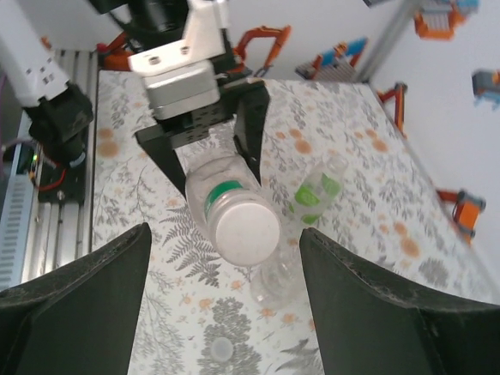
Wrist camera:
Distance the end effector must still advance to come level with the translucent green bottle (m)? Round it.
Answer: The axial distance from the jaws to the translucent green bottle is 0.27 meters.
Camera view: the translucent green bottle left or right of the gripper?
Answer: From the hand's current position, the translucent green bottle is to the right.
